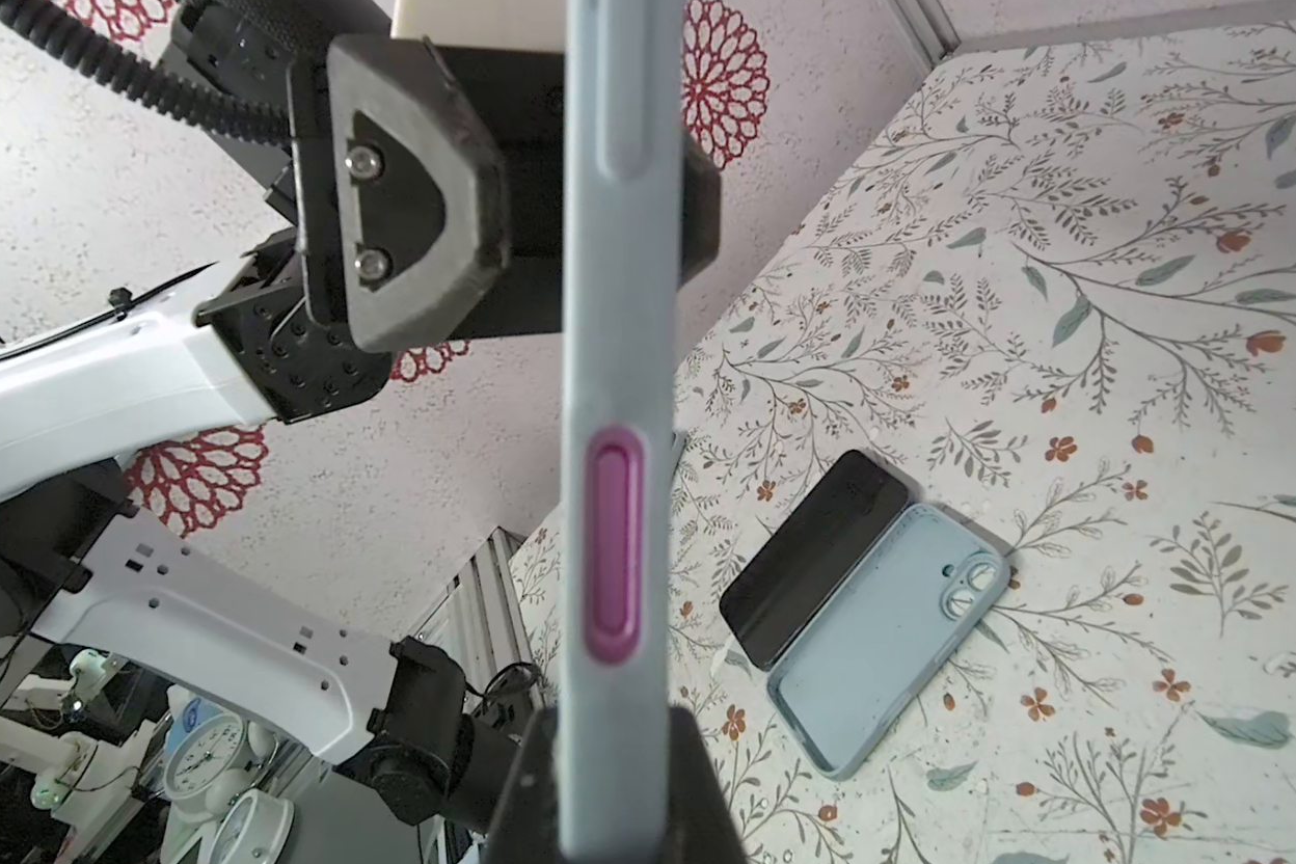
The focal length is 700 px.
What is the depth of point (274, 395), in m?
0.287
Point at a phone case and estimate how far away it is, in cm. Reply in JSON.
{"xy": [888, 629], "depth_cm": 40.5}
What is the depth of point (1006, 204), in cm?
55.2
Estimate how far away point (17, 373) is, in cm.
30.5
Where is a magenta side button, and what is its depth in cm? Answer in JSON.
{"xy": [612, 629], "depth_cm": 6.3}
